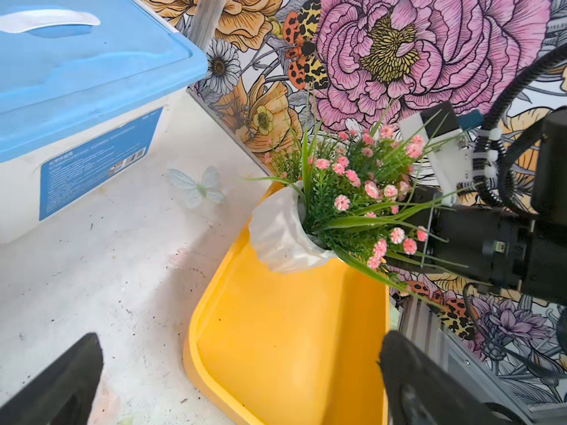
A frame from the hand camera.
hmm, the potted gypsophila located at (339, 212)... left of my hand or right? Answer in a sentence.
To reach the potted gypsophila located at (339, 212), the hand has to go right.
2 inches forward along the gripper axis — would that still leave it short of the potted gypsophila located at (339, 212)? Reply YES or NO.
YES
